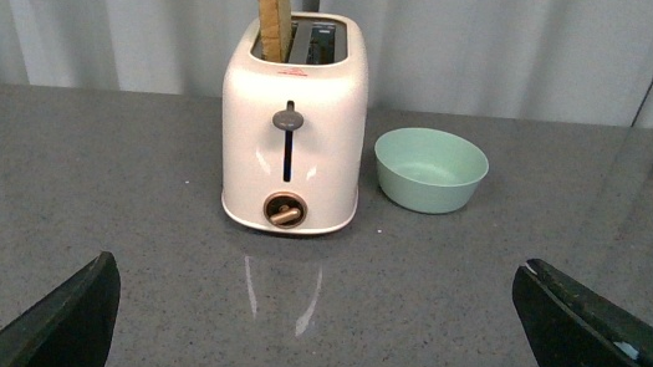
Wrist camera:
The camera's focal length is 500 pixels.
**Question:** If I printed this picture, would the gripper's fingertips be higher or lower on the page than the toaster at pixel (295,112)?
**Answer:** lower

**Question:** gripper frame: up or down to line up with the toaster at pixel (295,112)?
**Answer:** down

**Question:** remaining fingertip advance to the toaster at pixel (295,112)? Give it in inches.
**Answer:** roughly 11.0 in

